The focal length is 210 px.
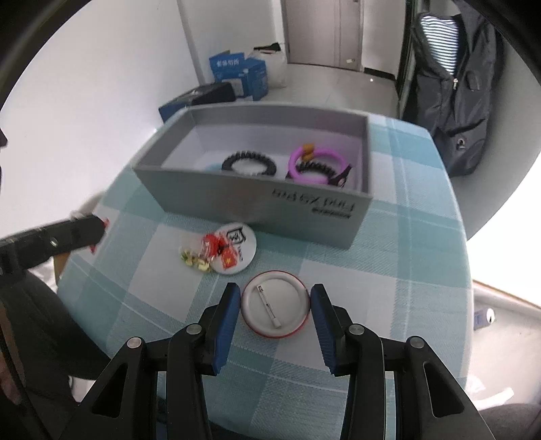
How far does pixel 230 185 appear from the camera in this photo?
0.414 ft

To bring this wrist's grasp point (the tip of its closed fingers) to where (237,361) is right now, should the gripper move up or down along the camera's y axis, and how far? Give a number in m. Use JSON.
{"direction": "down", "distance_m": 0.049}

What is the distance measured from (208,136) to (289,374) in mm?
242

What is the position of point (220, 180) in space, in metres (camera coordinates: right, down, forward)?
(-0.035, -0.034, 0.124)

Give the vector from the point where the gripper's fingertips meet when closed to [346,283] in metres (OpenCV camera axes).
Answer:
(0.049, -0.002, 0.012)

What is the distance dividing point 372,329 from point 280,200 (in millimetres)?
106

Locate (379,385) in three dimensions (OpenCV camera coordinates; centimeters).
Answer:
(3.2, 4.7, 4.7)

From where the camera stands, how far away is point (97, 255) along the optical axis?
0.171m

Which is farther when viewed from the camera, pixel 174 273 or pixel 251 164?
pixel 251 164

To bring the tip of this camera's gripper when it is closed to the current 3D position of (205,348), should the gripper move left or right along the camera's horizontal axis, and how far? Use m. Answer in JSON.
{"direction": "left", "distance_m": 0.029}

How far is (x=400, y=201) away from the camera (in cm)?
17.0

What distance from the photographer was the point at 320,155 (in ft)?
0.620

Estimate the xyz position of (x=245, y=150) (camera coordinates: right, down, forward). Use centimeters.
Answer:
(-3.4, -9.4, 21.8)

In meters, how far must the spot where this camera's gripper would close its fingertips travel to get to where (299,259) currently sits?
0.035

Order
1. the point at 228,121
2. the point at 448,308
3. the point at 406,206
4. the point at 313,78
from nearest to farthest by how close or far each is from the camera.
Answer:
the point at 448,308 → the point at 406,206 → the point at 228,121 → the point at 313,78

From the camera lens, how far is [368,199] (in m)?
0.102

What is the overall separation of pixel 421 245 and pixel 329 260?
0.084m

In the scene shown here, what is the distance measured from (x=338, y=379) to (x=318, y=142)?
19.6cm

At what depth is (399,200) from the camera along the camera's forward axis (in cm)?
17.1

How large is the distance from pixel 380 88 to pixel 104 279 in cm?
209.6

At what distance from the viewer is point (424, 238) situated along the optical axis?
0.489 feet

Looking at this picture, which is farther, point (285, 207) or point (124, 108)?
point (124, 108)

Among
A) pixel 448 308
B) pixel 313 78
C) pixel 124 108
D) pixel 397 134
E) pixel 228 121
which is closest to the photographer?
pixel 448 308

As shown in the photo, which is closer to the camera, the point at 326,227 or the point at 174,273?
the point at 326,227

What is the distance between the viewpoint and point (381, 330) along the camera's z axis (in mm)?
120

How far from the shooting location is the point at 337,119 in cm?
15.6

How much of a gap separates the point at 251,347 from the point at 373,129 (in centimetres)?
28.2
